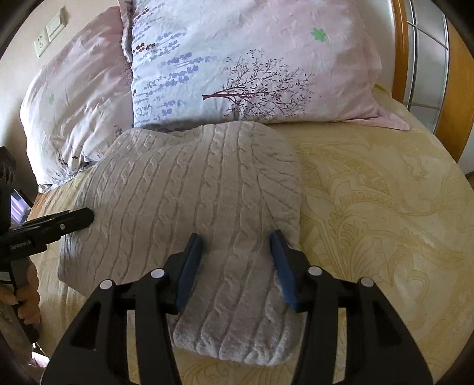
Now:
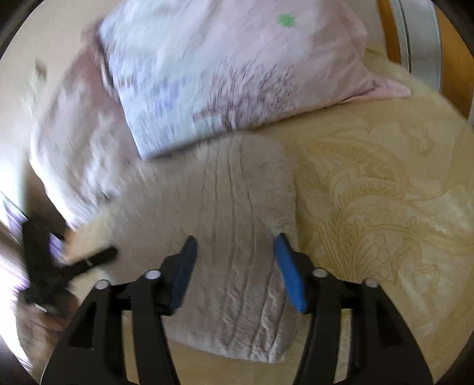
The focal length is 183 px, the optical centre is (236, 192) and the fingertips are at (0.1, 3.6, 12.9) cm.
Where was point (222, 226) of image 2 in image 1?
[225, 206]
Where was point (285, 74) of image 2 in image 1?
[305, 79]
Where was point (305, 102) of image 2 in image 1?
[315, 111]
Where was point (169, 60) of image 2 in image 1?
[198, 36]
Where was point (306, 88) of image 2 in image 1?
[320, 98]
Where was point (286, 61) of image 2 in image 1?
[309, 69]
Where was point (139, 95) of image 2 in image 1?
[155, 65]
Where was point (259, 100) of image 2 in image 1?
[274, 97]
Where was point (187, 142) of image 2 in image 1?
[189, 122]
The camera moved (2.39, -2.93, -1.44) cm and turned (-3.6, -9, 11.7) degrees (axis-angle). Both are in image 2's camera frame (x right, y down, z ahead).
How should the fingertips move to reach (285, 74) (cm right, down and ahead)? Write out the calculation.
Match in image 1: (305, 79)
Lens distortion: too large to triangulate
Depth by eye ~ 17.8 cm
Right of the camera ~ 5.8 cm
Down from the camera ~ -14.0 cm
From the fingertips = (right, down, depth) - fingertips = (5.8, -14.0, 17.8) - (0.1, 3.6, 12.9) = (5.7, -17.6, 4.9) cm
Between the fingers? no
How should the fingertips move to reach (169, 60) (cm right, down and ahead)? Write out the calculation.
Match in image 1: (198, 36)
Lens distortion: too large to triangulate
Depth by eye ~ 18.5 cm
Right of the camera ~ -9.1 cm
Down from the camera ~ -17.7 cm
From the fingertips = (right, down, depth) - fingertips = (-9.1, -17.7, 18.5) - (0.1, 3.6, 12.9) = (-9.2, -21.3, 5.6) cm
Between the fingers? no
